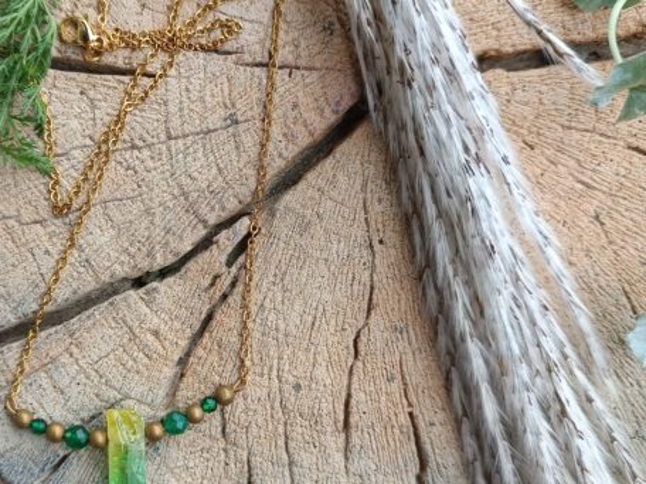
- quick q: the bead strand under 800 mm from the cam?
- yes
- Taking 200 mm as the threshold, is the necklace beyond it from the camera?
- yes
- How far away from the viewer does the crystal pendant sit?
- 346 mm
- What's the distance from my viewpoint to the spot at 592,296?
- 365 mm
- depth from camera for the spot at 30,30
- 353 mm
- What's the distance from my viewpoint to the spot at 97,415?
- 355 mm
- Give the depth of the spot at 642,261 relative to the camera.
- 367 mm
